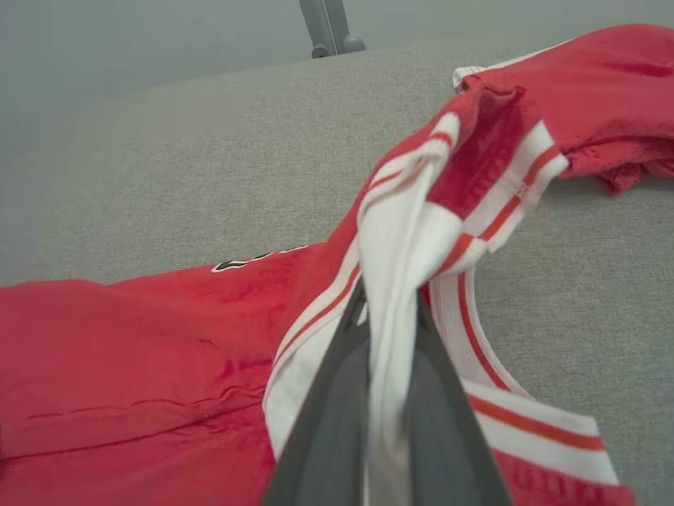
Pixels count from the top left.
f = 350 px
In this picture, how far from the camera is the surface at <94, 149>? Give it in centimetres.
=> 36.5 centimetres
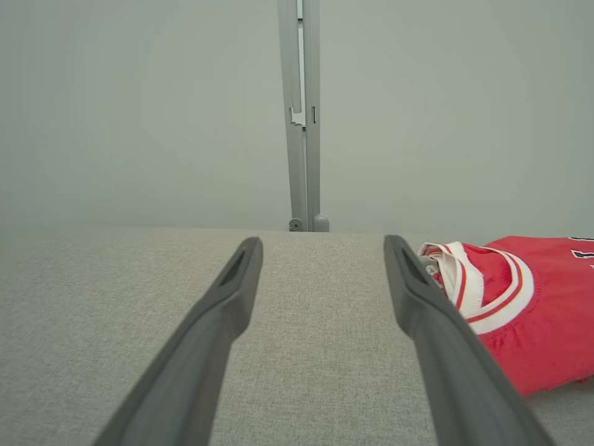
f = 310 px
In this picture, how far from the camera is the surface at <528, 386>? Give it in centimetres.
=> 18.8 centimetres
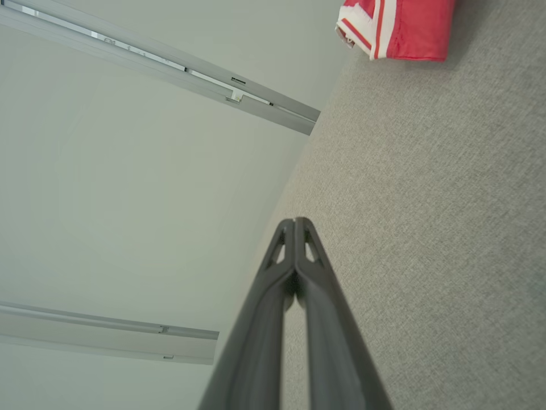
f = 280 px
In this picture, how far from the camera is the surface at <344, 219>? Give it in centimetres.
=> 27.9 centimetres
